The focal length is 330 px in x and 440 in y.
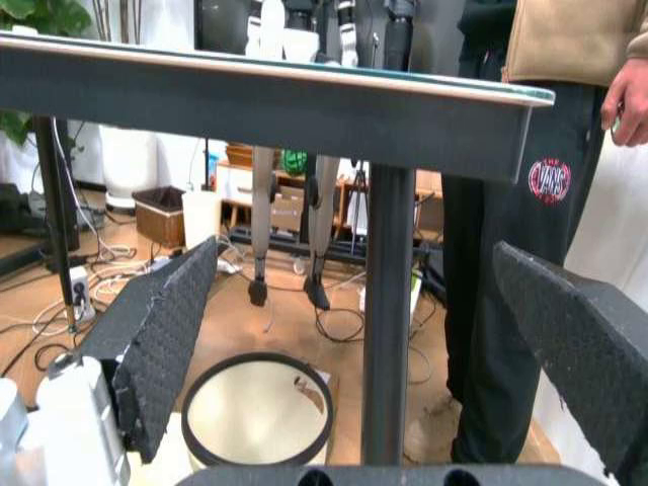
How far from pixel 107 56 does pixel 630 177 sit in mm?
1066

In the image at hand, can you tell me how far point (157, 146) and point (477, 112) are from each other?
3.028m

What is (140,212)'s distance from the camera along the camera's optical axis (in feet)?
7.379

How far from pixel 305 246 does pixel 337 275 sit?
0.879ft

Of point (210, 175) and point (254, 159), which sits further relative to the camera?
point (210, 175)

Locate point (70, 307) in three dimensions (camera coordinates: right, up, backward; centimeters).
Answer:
(-101.0, -19.5, -130.7)

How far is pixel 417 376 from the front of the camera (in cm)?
136.7

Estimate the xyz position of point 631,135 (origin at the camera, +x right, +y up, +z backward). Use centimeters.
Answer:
(52.2, 13.6, -55.1)

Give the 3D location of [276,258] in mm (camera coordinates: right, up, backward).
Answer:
(-299, -78, -2209)

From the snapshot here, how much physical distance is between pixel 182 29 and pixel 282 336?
2132 millimetres

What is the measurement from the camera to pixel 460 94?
22.1 centimetres

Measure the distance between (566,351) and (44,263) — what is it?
231.6 cm

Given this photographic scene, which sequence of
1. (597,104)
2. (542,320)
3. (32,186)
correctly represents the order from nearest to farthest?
1. (542,320)
2. (597,104)
3. (32,186)

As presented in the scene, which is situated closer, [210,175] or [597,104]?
[597,104]

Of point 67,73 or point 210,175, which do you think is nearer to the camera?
point 67,73

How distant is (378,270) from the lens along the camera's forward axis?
31.9 centimetres

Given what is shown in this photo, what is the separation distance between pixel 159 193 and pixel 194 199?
0.545 meters

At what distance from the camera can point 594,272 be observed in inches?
34.21

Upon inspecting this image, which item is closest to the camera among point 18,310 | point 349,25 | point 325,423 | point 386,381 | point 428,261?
point 386,381

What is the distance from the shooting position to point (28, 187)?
8.247ft

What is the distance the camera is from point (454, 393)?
100.8 cm

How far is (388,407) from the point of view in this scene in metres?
0.344

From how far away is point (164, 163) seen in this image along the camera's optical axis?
2.810 m
